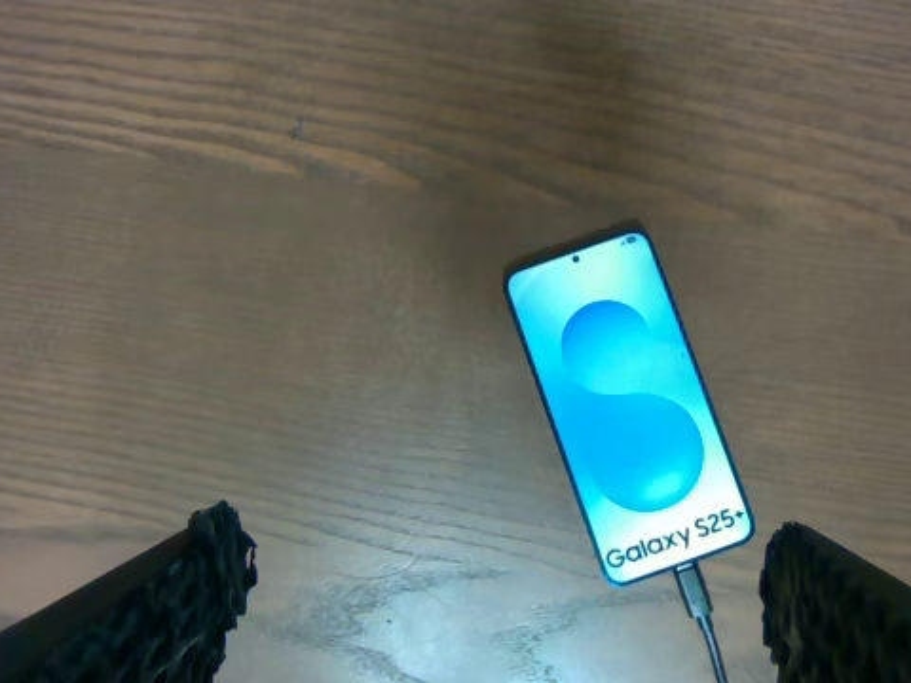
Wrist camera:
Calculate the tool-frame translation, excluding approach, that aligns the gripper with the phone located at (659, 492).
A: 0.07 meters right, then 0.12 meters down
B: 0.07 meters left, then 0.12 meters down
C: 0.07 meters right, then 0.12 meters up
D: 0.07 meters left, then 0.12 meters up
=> A: 0.07 meters right, then 0.12 meters down
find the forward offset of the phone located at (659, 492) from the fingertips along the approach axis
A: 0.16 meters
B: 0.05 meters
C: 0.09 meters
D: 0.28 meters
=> A: 0.16 meters
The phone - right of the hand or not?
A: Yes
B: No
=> A: Yes
